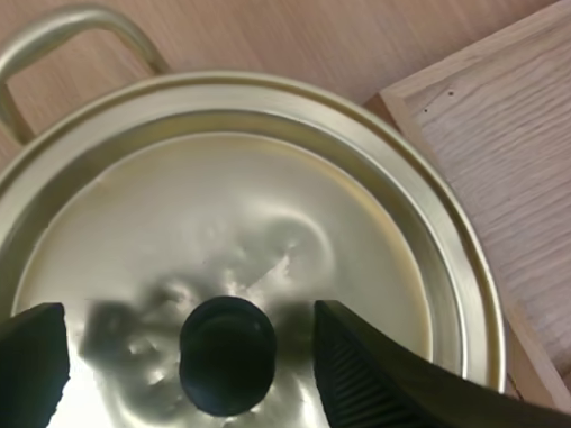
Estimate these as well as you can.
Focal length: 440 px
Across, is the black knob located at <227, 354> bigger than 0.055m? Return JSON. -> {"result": false}
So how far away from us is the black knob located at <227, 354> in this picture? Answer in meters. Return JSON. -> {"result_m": 0.105}
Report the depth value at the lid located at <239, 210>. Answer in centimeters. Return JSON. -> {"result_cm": 13.8}
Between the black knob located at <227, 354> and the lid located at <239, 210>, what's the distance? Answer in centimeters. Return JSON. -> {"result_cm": 4.8}
